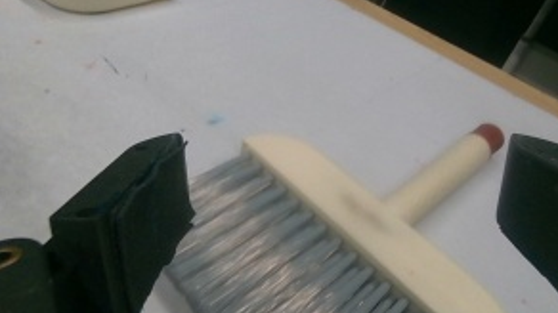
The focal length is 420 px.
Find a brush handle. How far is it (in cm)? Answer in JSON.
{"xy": [413, 199], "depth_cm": 22.7}
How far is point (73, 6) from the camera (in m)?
0.318
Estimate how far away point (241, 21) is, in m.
0.382
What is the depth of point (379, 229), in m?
0.194
